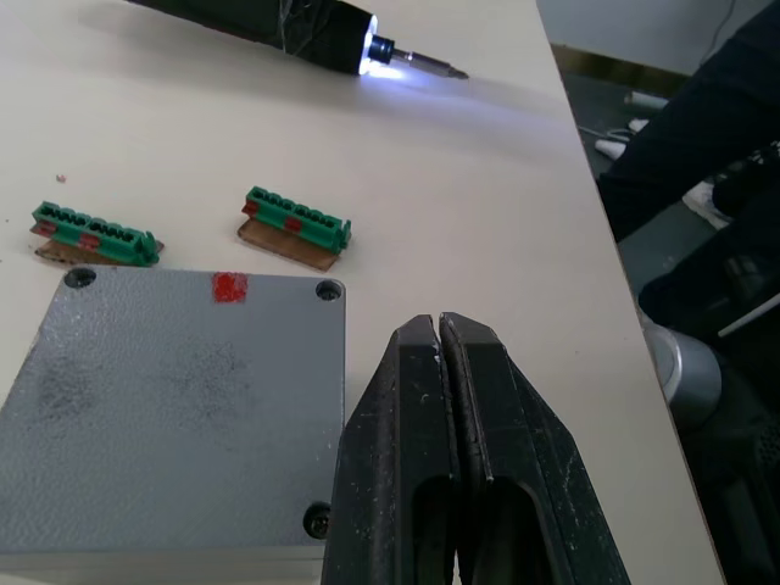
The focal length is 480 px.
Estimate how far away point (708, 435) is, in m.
0.31
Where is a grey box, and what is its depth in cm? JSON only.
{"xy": [172, 414], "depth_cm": 10.2}
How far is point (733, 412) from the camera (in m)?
0.31
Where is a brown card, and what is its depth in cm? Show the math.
Location: (258, 234)
Opposite edges: (242, 227), (334, 262)
Size in pixels = √((334 - 242)² + (262 - 227)²) = 98 px
Real size ≈ 4.3 cm
Depth = focal length × real size / size in pixels = 480 × 4.3 / 98 = 21.1 cm
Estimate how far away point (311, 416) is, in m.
0.11
